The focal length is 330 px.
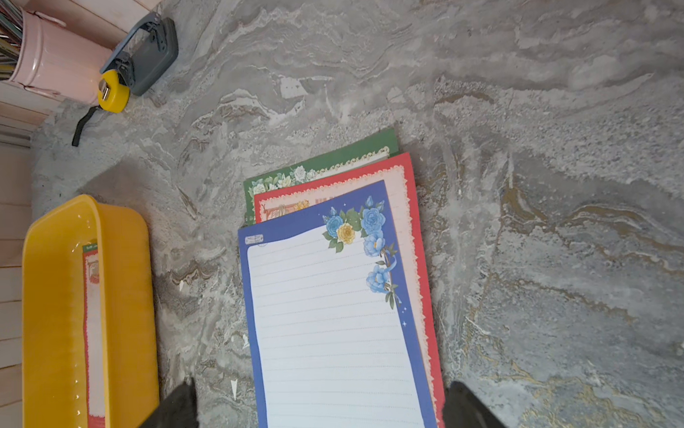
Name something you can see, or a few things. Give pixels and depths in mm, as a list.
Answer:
- blue-bordered sheet (338,344): 281 mm
- yellow storage box (48,334): 468 mm

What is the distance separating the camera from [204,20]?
40.0cm

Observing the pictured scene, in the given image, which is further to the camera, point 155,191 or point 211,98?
point 155,191

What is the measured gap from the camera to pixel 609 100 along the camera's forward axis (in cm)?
20.8

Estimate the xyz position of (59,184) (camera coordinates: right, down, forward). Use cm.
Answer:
(-54.0, -5.2, 59.3)

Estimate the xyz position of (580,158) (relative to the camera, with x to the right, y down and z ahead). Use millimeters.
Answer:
(146, -32, 213)

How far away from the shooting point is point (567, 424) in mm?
207

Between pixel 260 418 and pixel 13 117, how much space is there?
776 mm

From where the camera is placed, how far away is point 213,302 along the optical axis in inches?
14.23

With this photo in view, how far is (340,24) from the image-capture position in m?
0.303

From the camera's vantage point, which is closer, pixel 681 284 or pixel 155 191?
pixel 681 284

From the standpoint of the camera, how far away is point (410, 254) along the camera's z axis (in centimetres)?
25.2

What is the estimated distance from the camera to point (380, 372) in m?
0.261

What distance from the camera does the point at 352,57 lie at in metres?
0.295

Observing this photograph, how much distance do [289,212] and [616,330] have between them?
25.0 cm

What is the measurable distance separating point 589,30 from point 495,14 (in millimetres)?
58

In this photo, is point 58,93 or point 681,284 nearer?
point 681,284

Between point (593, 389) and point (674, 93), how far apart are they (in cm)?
16.3
